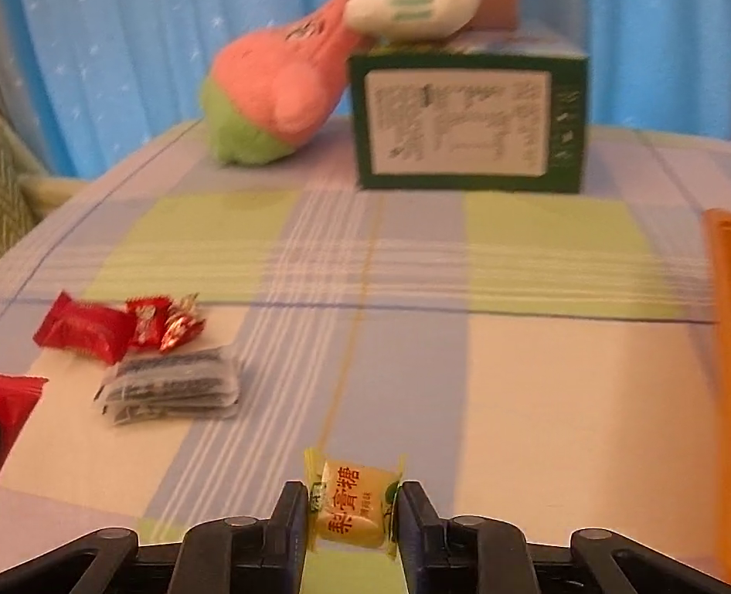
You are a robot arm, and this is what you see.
How far away does the spot at pixel (429,87) sit from the point where this was shot (cm)? Leave out the unit.
46.5
Depth to the spot at pixel (194,402), please. In cm, please. Leave out the unit.
30.2
Guess how far the spot at pixel (723,72) is from the lens. In cm, please. Leave out the unit.
62.7
